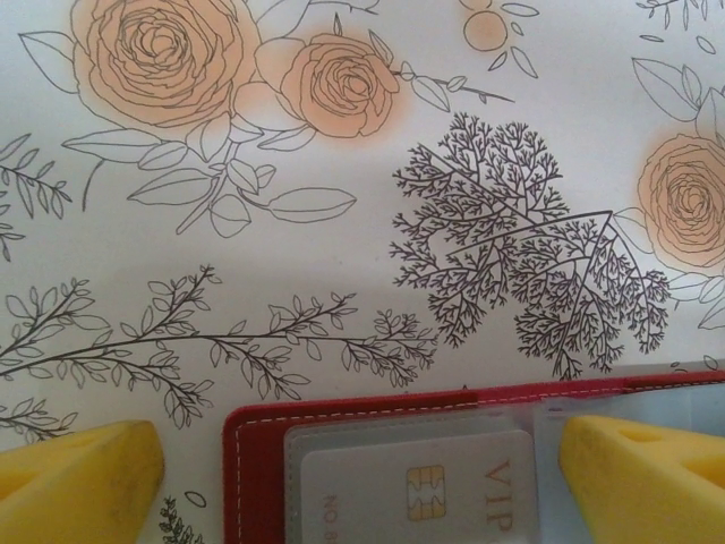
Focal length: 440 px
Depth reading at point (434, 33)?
About 0.114 meters
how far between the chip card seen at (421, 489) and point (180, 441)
About 0.055 meters
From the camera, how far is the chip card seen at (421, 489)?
About 0.101 meters
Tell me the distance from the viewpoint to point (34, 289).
About 0.092 meters
